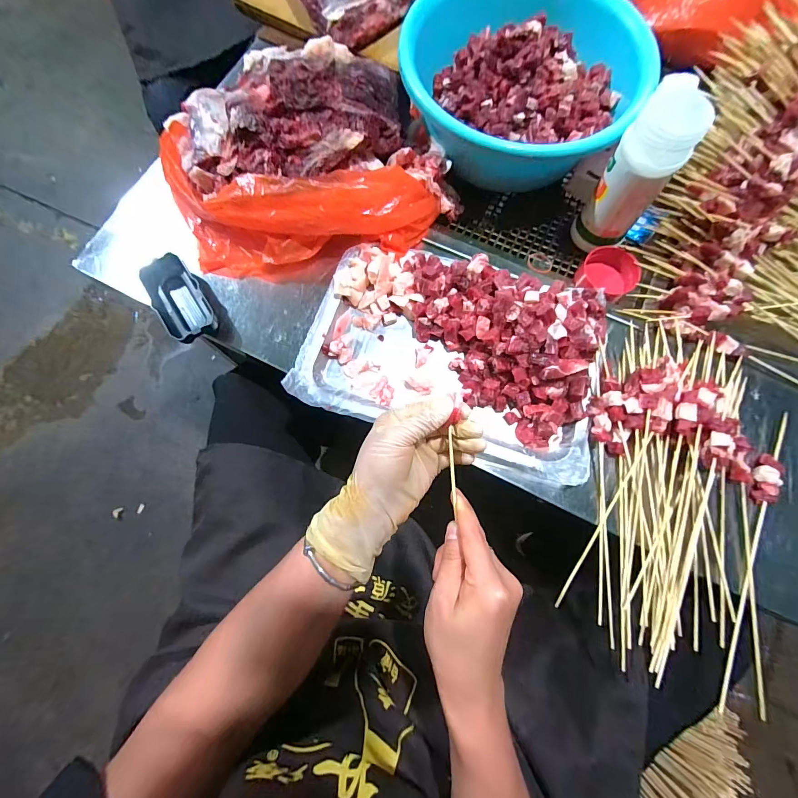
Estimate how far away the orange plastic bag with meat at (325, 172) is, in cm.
41.8
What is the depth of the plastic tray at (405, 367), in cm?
38.3
